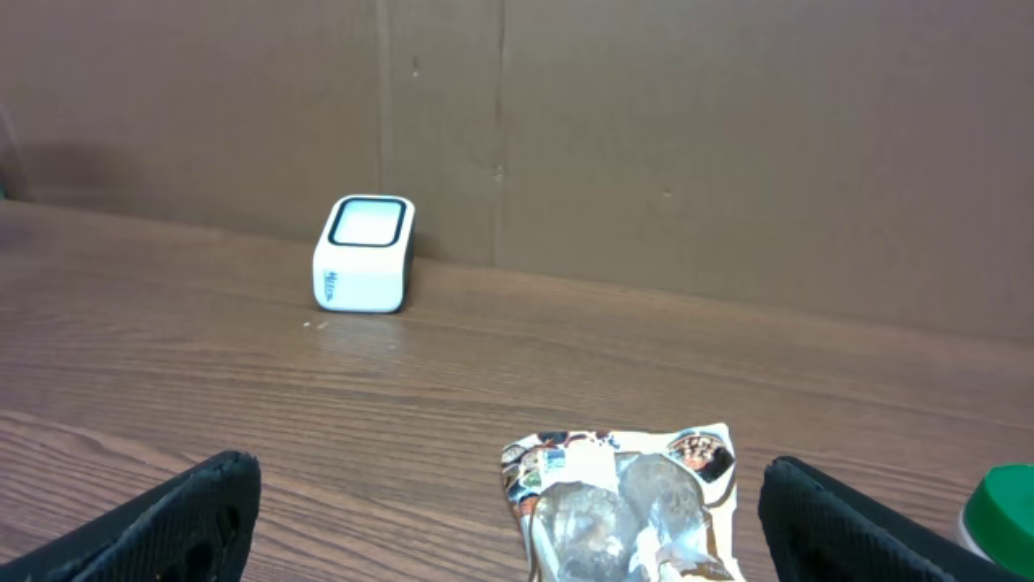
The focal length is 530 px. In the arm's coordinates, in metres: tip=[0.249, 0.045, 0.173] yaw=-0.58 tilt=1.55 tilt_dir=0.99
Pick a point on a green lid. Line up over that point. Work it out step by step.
Green lid: at (999, 508)
Spot straight below the gripper: below the image
Offset right in the image ≈ 0.225 m
Offset up in the image ≈ 0.098 m
Image right, in the arm's axes = (cos(yaw), sin(yaw)) = (cos(-0.58), sin(-0.58)) = (0.836, -0.548)
Image up, in the arm's axes = (-sin(yaw), cos(yaw)) = (0.548, 0.836)
Move = offset right · image right + offset up · image up = 0.225 · (0.836, -0.548) + 0.098 · (0.548, 0.836) = (0.242, -0.041) m
Goal = tip + move = (0.249, 0.045) + (0.242, -0.041) = (0.491, 0.004) m
Length of the move = √(0.242² + (-0.041)²) = 0.245 m
Lined up before the move (within 0.02 m)? 0.245 ≥ 0.02, so no
